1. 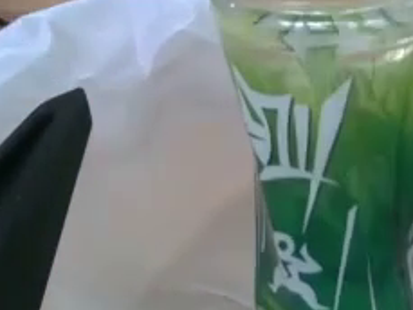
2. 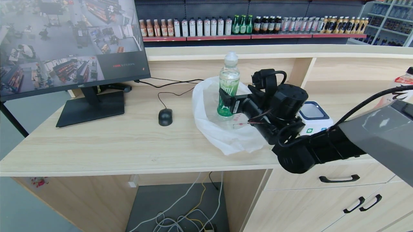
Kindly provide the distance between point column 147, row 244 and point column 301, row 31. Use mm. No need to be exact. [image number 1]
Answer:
147 millimetres
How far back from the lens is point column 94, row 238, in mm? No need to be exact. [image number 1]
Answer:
229 millimetres
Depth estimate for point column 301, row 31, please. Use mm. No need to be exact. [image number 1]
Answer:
125 millimetres
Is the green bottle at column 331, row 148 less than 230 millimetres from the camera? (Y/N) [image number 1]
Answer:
Y
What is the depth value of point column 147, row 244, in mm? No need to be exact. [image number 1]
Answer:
250 millimetres
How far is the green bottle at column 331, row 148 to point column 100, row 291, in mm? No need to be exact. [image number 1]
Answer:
125 millimetres
